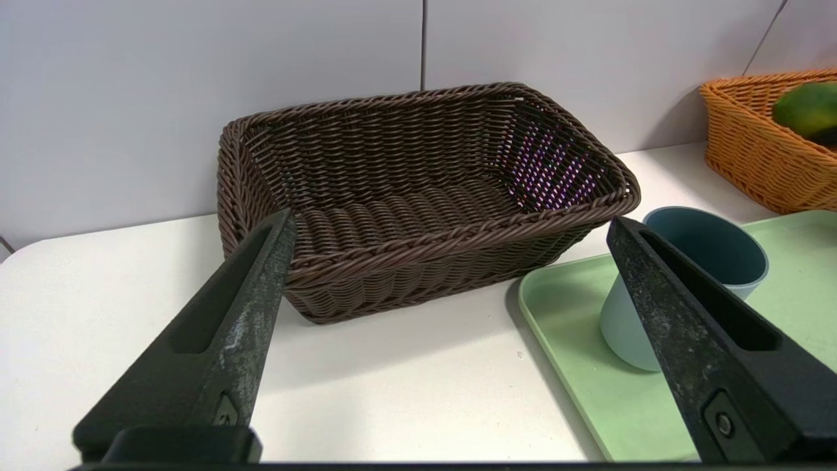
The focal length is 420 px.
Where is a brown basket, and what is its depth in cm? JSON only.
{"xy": [443, 185], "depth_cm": 45.0}
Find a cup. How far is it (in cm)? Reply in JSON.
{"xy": [722, 249], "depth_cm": 27.2}
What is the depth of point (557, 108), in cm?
38.6
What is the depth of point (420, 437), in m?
0.271
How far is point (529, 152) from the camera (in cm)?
41.5
